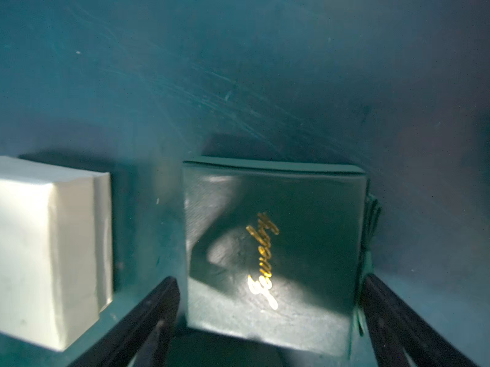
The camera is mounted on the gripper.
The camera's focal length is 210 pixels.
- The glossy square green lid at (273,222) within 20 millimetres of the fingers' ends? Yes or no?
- No
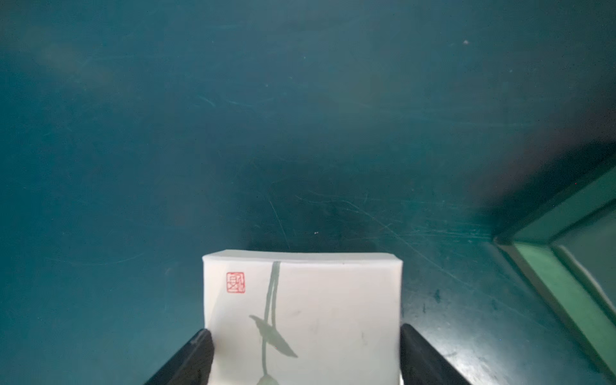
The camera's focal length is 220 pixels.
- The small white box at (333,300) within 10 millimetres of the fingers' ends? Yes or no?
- No
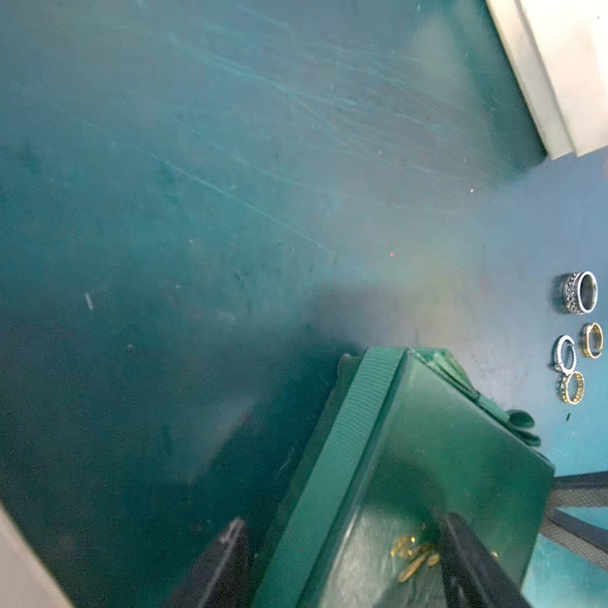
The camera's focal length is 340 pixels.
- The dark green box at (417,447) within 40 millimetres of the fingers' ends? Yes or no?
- Yes
